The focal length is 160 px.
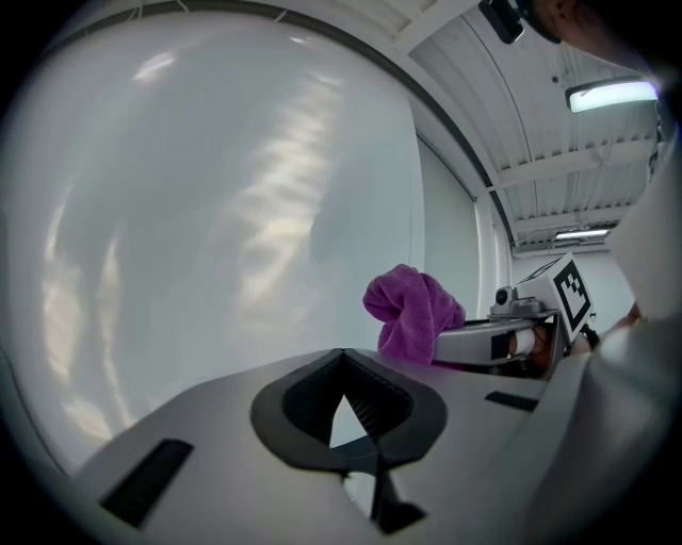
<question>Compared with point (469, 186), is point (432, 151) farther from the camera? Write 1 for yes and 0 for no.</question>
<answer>0</answer>
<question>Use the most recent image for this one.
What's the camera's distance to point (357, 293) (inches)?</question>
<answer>About 17.1 in.</answer>
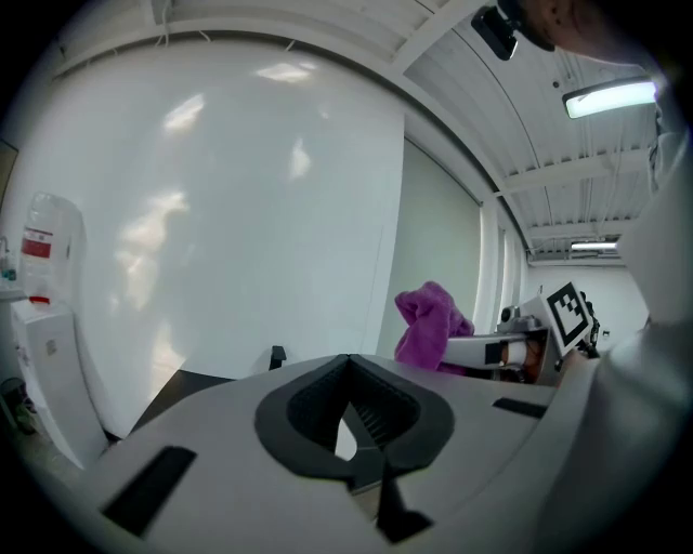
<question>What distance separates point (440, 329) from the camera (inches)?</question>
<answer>About 5.1 in.</answer>
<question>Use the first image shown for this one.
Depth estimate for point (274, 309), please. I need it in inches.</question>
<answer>About 12.8 in.</answer>
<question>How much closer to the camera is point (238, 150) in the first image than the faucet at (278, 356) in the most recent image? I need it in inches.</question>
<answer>10.4 in.</answer>
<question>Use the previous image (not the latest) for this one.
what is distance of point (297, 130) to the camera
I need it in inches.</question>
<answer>About 14.3 in.</answer>
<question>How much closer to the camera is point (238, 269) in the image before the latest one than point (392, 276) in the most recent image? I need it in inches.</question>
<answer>32.2 in.</answer>
